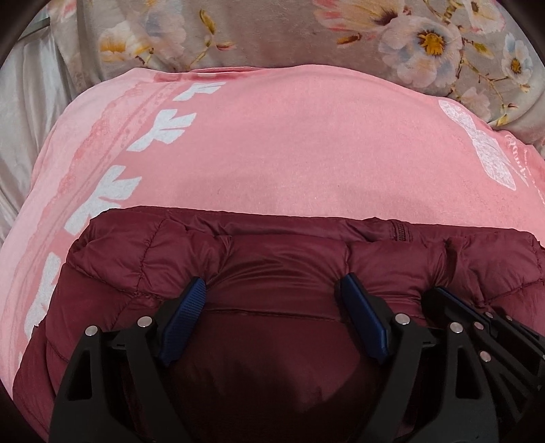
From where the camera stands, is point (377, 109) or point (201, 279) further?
point (377, 109)

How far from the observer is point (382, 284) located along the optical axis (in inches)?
4.19

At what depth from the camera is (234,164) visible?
0.212 meters

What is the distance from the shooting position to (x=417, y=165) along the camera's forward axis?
0.198m

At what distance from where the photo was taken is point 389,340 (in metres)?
0.061

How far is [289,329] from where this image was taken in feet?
0.289

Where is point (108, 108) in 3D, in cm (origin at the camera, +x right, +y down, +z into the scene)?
(-32.6, -22.5, 27.5)

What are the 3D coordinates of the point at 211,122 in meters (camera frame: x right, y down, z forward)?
(-0.089, -0.143, 0.272)

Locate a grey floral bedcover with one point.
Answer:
[273, 34]

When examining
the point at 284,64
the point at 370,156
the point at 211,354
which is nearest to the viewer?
the point at 211,354

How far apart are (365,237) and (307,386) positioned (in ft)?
0.322

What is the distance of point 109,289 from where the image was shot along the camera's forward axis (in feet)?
0.323

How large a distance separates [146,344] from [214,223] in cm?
9.4

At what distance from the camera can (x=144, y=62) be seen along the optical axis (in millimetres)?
343

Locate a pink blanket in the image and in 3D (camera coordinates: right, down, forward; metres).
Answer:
[289,142], at (0.019, -0.090, 0.229)

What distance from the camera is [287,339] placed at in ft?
0.273

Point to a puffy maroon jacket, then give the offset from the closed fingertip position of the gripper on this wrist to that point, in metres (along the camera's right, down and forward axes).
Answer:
(289, 248), offset (0.010, -0.019, -0.009)

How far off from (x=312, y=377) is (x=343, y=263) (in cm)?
6.9

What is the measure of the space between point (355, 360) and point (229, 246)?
9.7 centimetres

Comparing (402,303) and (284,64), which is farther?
(284,64)
